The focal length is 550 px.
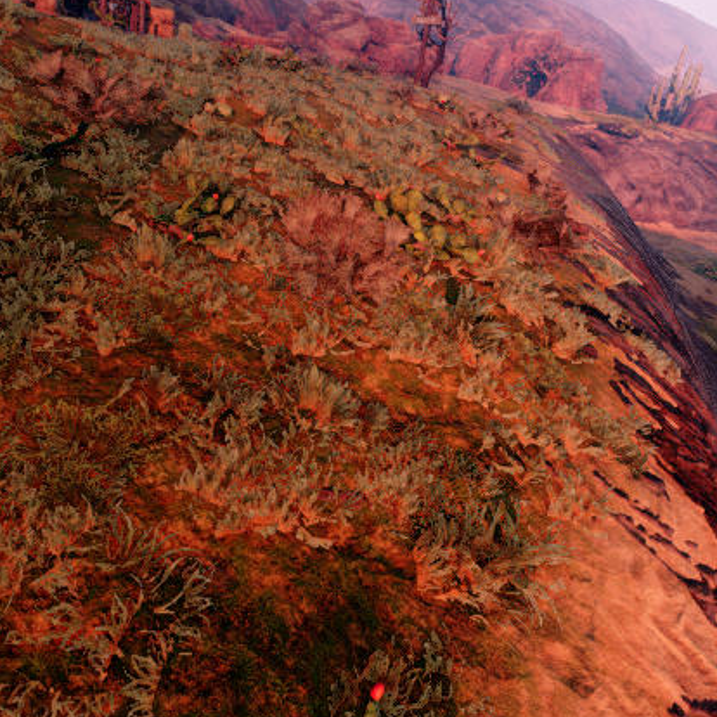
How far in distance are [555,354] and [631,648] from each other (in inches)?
99.1

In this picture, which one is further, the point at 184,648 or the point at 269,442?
the point at 269,442

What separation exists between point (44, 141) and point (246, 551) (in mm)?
4366

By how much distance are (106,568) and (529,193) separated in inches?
366

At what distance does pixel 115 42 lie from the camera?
8132 millimetres

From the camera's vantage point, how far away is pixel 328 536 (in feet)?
9.52

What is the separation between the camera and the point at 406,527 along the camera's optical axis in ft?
10.2

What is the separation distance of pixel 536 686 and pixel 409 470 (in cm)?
117

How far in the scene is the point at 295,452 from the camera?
315cm

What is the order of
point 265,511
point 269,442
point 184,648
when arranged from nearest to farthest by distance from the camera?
point 184,648 < point 265,511 < point 269,442

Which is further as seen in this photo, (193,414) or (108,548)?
(193,414)

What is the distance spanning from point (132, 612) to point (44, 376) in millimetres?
1335

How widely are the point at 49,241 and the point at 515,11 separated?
68.4 meters

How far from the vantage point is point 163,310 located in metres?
3.63

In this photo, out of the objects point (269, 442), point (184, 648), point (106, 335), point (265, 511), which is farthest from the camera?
point (106, 335)

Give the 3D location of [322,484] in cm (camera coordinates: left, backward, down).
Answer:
(19, -308, 65)

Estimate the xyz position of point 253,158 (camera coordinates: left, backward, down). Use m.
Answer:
(1.20, -6.11, -2.31)

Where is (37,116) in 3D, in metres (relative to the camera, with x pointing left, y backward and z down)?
(3.04, -5.00, -2.30)

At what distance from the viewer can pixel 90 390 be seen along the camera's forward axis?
296 centimetres

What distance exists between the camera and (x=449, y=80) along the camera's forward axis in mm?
30986

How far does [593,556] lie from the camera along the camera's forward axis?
3.48 metres

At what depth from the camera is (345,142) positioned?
25.8 feet

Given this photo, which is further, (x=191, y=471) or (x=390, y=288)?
(x=390, y=288)
